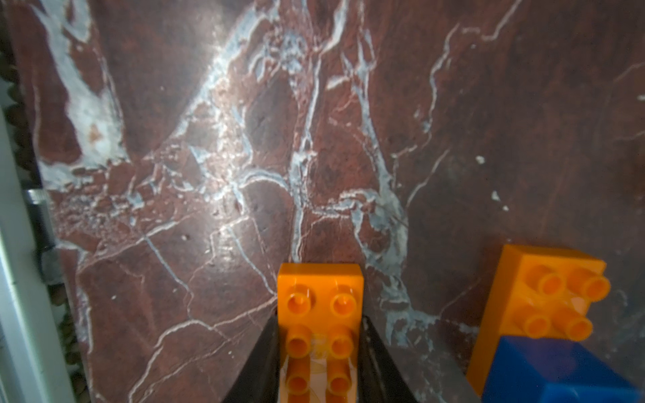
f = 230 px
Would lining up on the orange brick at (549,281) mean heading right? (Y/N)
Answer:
Y
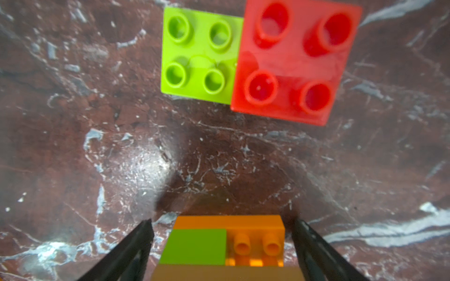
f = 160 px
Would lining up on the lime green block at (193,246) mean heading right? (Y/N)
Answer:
N
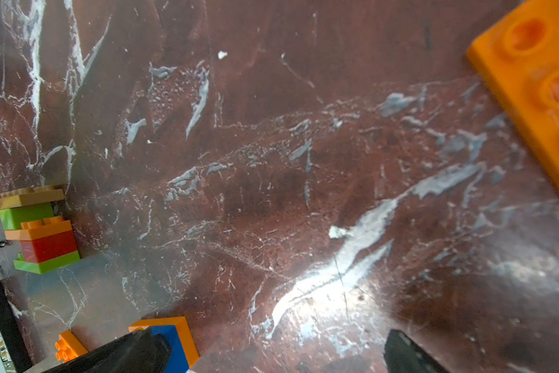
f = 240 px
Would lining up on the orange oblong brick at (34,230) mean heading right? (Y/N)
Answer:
N
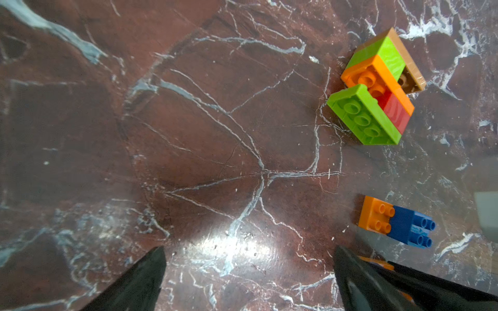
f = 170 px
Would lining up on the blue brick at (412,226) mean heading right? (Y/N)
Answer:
Y
